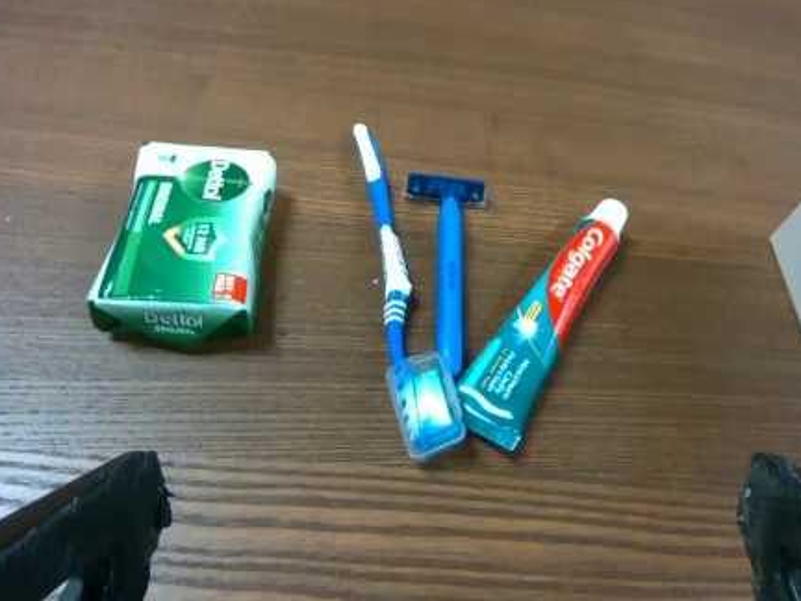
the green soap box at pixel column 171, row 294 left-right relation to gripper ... Left
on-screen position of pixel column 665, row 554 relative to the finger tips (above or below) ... Below
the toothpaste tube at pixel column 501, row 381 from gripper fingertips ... 5.6 inches
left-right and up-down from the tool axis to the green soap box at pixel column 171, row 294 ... Left 4.0 inches and down 1.2 inches
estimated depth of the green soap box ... 8.5 inches
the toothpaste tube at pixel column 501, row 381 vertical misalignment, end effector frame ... Down 2.8 inches
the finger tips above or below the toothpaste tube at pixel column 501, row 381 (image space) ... Below
